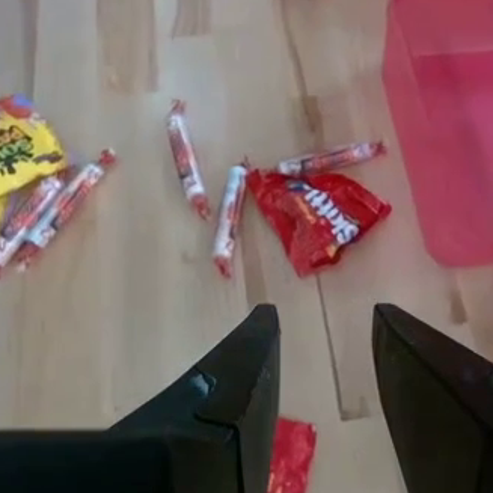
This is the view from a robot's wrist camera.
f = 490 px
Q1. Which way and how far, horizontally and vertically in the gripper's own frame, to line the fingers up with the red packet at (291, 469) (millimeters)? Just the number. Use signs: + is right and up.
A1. [-11, -148]

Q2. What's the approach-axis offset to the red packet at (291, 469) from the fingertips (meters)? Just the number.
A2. 0.108

